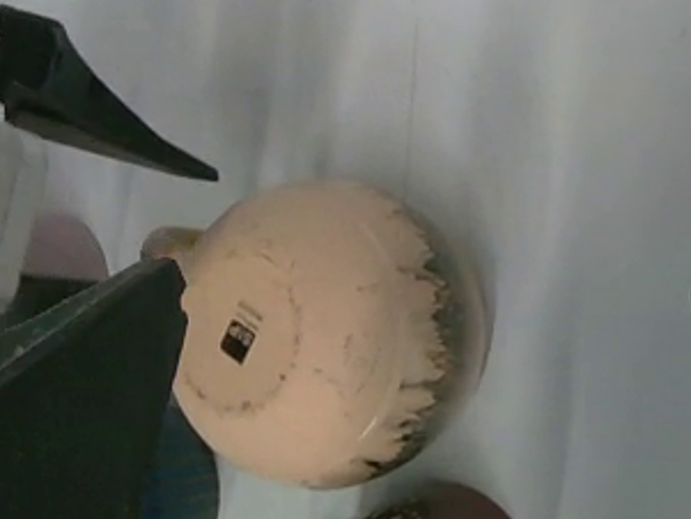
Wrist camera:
Operator: Quick one: the point at (x=106, y=311) nearer the lens than the point at (x=423, y=155)?
Robot: Yes.
Operator: Of the point at (x=554, y=10) and the point at (x=193, y=63), which has the smaller depth?
Robot: The point at (x=554, y=10).
Operator: depth from camera for the point at (x=269, y=336)
(in m) Round it.
Robot: 0.27 meters.
Operator: The point at (x=67, y=256) is how far from the camera in m? Round it.
Robot: 0.43 meters.
